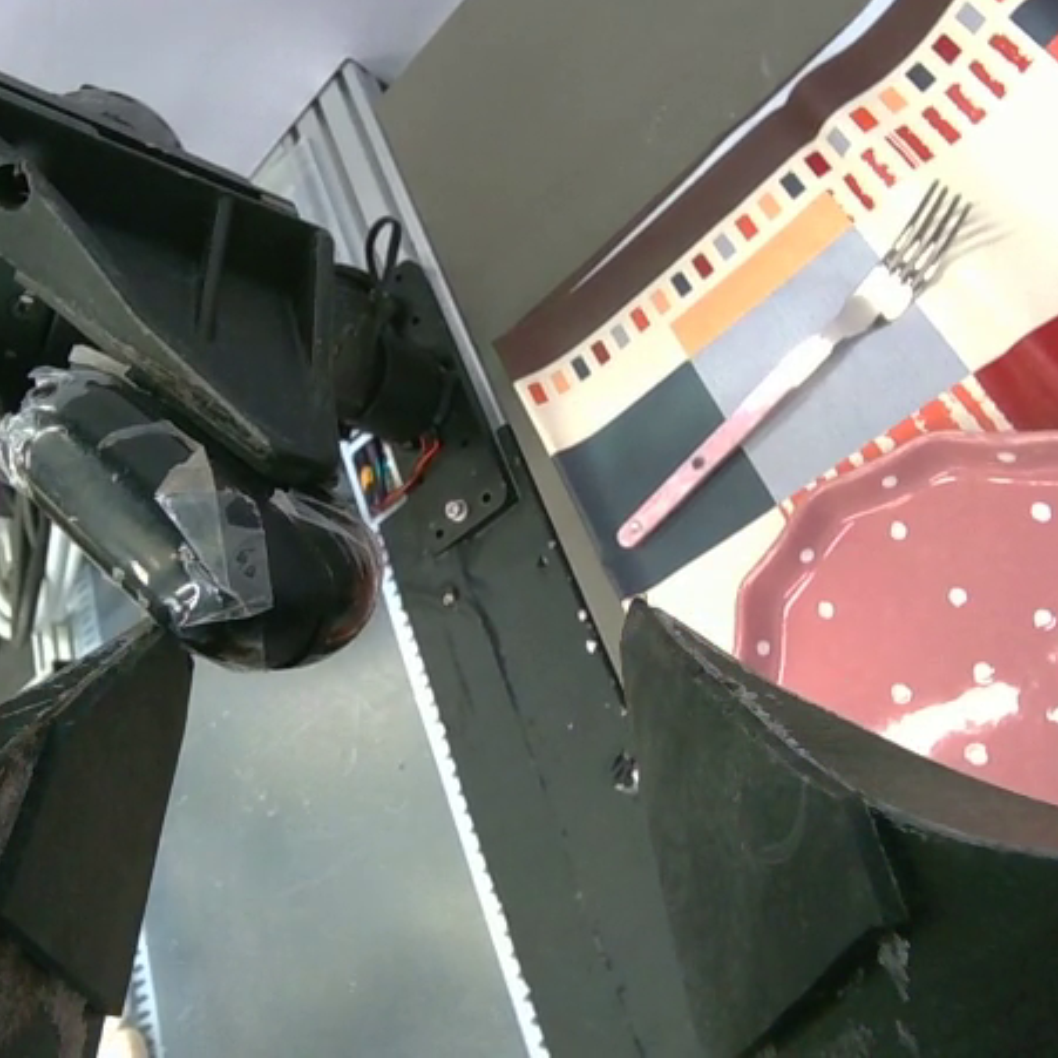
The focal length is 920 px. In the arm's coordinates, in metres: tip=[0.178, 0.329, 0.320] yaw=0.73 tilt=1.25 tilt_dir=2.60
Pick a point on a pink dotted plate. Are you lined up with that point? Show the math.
Pink dotted plate: at (972, 594)
Spot straight below the gripper: (408, 627)
Gap right in the picture ≈ 0.028 m
Gap up in the picture ≈ 0.039 m
Picture right, in the arm's axes = (cos(yaw), sin(yaw)) = (cos(0.73), sin(0.73)) = (0.745, 0.667)
Picture up, in the arm's axes = (-sin(yaw), cos(yaw)) = (-0.667, 0.745)
Move = gap right × picture right + gap up × picture up = 0.028 × (0.745, 0.667) + 0.039 × (-0.667, 0.745) = (-0.005, 0.048) m
Target = tip + move = (0.178, 0.329) + (-0.005, 0.048) = (0.173, 0.377) m
Distance to move = √((-0.005)² + 0.048²) = 0.048 m
Lined up (within 0.02 m)? 0.048 ≥ 0.02, so no
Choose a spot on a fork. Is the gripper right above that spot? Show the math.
Fork: at (913, 259)
Spot straight below the gripper: (408, 627)
Gap right in the picture ≈ 0.026 m
Gap up in the picture ≈ 0.188 m
Picture right, in the arm's axes = (cos(yaw), sin(yaw)) = (cos(0.73), sin(0.73)) = (0.745, 0.667)
Picture up, in the arm's axes = (-sin(yaw), cos(yaw)) = (-0.667, 0.745)
Move = gap right × picture right + gap up × picture up = 0.026 × (0.745, 0.667) + 0.188 × (-0.667, 0.745) = (-0.106, 0.157) m
Target = tip + move = (0.178, 0.329) + (-0.106, 0.157) = (0.072, 0.486) m
Distance to move = √((-0.106)² + 0.157²) = 0.189 m
Lined up (within 0.02 m)? 0.189 ≥ 0.02, so no
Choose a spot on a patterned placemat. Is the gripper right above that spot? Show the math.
Patterned placemat: at (972, 78)
Spot straight below the gripper: (408, 627)
Gap right in the picture ≈ 0.061 m
Gap up in the picture ≈ 0.260 m
Picture right, in the arm's axes = (cos(yaw), sin(yaw)) = (cos(0.73), sin(0.73)) = (0.745, 0.667)
Picture up, in the arm's axes = (-sin(yaw), cos(yaw)) = (-0.667, 0.745)
Move = gap right × picture right + gap up × picture up = 0.061 × (0.745, 0.667) + 0.260 × (-0.667, 0.745) = (-0.128, 0.234) m
Target = tip + move = (0.178, 0.329) + (-0.128, 0.234) = (0.050, 0.563) m
Distance to move = √((-0.128)² + 0.234²) = 0.267 m
Lined up (within 0.02 m)? 0.267 ≥ 0.02, so no
